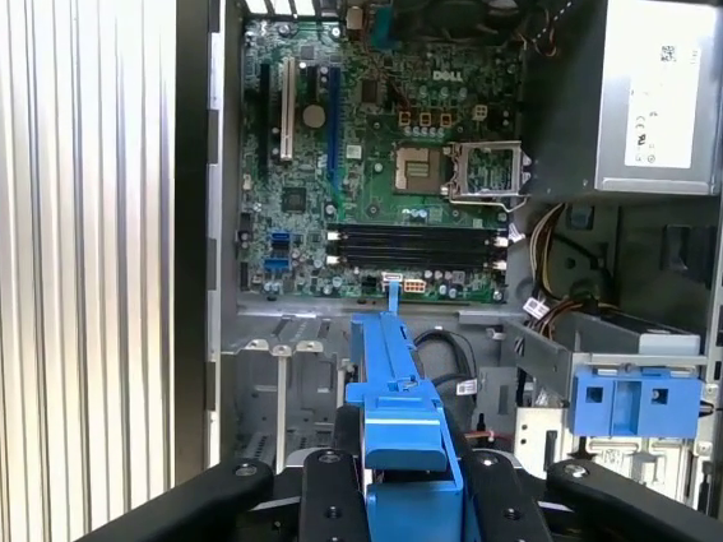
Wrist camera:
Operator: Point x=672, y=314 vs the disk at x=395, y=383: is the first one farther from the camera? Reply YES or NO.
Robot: YES
